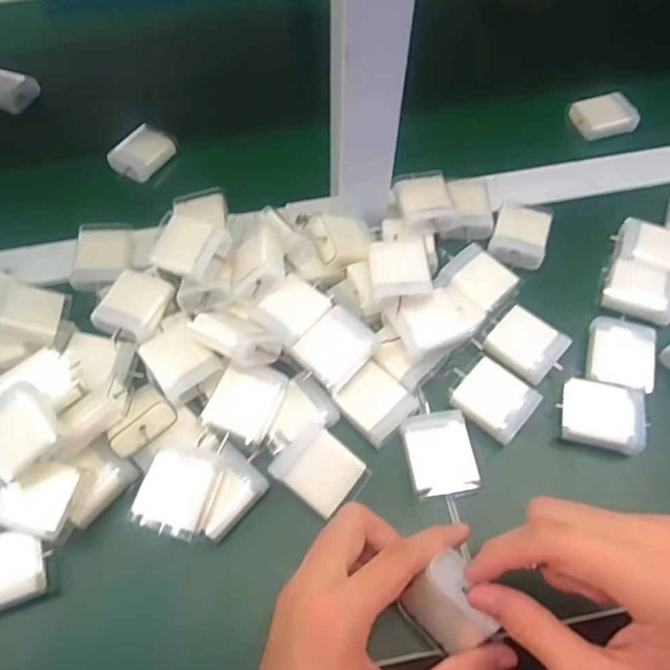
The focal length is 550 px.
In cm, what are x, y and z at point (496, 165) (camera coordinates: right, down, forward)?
(43.6, -46.0, 146.8)

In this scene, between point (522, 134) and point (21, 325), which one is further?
point (522, 134)

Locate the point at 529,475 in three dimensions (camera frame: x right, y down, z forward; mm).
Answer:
(126, 91, 363)

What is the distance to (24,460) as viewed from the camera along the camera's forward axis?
31.5 cm

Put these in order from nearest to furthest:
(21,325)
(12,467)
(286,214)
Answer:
(12,467) → (21,325) → (286,214)

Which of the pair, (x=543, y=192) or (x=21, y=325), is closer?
(x=21, y=325)

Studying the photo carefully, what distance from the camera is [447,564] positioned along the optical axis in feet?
0.944

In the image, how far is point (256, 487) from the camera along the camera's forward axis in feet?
1.124

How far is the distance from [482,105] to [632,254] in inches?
43.45

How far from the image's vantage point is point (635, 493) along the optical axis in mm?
360

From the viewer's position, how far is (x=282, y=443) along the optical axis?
35.1cm

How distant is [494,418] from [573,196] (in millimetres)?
211

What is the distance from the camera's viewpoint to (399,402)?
0.372 m

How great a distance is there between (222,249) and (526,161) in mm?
1304

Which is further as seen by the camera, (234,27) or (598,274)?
(234,27)

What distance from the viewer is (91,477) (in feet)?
1.112

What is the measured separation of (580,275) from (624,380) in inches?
3.57

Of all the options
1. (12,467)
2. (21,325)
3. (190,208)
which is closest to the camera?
(12,467)

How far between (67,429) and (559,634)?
0.918 feet

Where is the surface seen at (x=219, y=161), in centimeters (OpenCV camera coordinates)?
(-16.8, -25.3, 78.2)

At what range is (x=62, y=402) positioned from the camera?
0.352 meters

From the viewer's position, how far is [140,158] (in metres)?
0.481

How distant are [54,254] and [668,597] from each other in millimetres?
464
